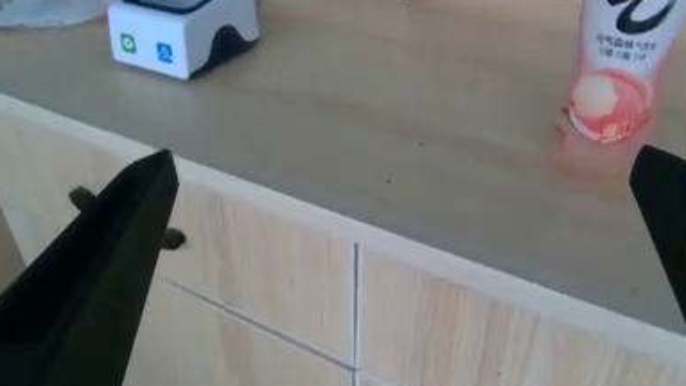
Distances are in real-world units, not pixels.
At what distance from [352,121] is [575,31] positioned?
0.991ft

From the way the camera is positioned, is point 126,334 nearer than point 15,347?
No

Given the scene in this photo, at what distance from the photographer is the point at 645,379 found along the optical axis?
316 millimetres

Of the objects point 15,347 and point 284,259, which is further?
point 284,259

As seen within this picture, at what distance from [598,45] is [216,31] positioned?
0.34 m

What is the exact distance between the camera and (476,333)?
1.201 ft

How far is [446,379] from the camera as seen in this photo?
16.09 inches

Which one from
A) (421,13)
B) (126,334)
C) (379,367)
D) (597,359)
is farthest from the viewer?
(421,13)

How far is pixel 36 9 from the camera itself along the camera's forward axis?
64.1 cm

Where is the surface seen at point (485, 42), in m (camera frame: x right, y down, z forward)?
(0.150, -0.158, 0.610)

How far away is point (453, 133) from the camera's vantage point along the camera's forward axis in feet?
1.54

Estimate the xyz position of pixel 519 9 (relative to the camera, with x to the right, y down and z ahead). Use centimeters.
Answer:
(20.7, -21.5, 68.0)

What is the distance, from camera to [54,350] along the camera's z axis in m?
0.08

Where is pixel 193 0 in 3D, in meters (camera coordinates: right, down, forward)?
(-0.139, -0.179, 0.552)

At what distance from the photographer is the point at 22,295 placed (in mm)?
84

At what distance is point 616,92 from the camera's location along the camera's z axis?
0.36m

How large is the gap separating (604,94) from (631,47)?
3.4 centimetres

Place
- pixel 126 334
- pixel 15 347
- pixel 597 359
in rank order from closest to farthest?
pixel 15 347 < pixel 126 334 < pixel 597 359

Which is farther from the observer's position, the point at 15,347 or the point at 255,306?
the point at 255,306

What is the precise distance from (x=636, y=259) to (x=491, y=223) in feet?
0.29

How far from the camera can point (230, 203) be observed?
433mm

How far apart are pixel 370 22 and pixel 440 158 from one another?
0.27 m

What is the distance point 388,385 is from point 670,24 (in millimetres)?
312
